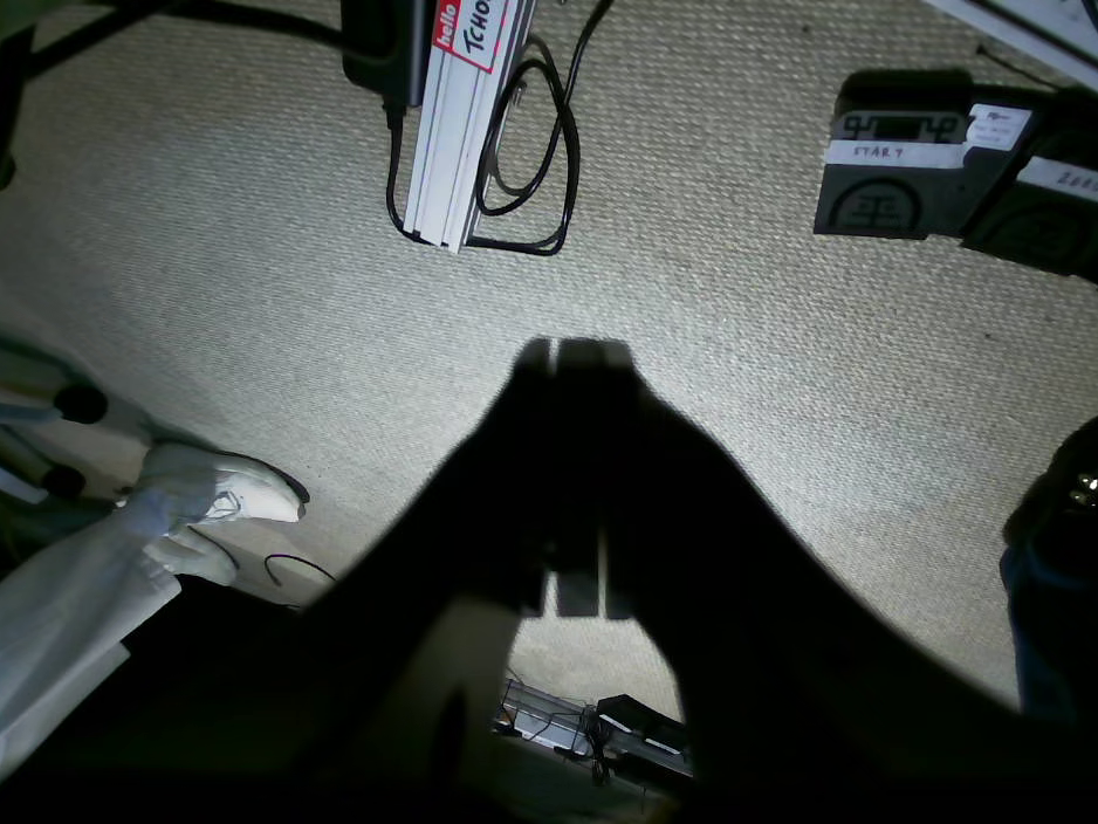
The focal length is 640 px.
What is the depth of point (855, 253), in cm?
59.8
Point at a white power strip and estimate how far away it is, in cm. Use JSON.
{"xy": [462, 36], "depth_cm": 48.9}
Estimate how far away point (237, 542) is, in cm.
144.0
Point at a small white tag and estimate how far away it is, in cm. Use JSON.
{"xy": [1050, 173], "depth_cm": 47.7}
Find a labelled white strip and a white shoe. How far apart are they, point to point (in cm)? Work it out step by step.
Labelled white strip: pixel (863, 153), depth ≈ 50.1 cm
White shoe: pixel (207, 487), depth ≈ 115.0 cm
Difference in the image plane ≈ 96.2 cm
Depth difference = 115.0 − 50.1 = 64.9 cm
Straight-line distance = √(difference in the image plane² + depth difference²) = √(96.2² + 64.9²) = 116.0 cm
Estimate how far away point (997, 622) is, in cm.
95.5
